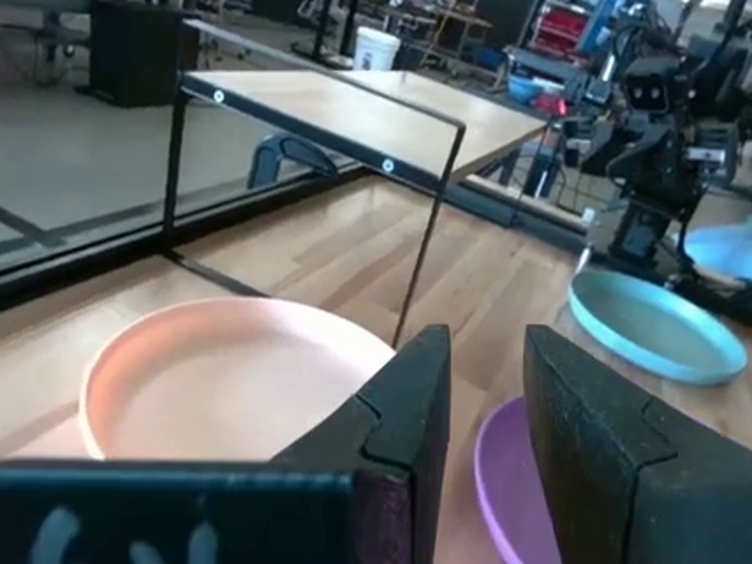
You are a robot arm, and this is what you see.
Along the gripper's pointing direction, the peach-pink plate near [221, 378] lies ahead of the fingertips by 204 mm.
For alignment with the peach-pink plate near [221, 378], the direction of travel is left.
